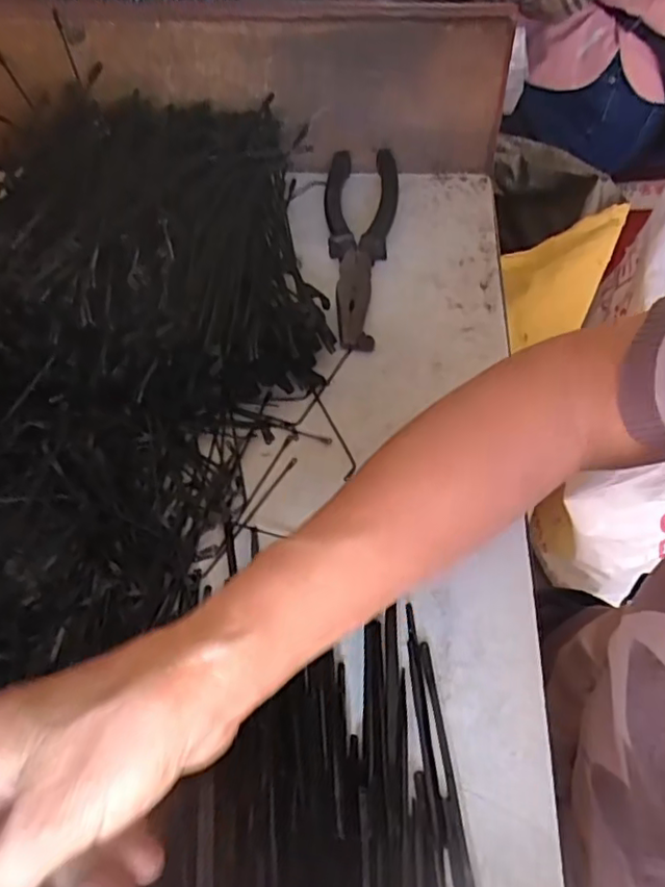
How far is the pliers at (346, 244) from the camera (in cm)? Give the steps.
Edge pixels: (348, 151), (348, 350)
Real span across the line of sight ≈ 14.0 cm
Span in pixels = 350 - 151 = 199 px
Focal length ≈ 650 px
Distance = focal length · real span / span in pixels = 650 · 14.0 / 199 = 45.7 cm
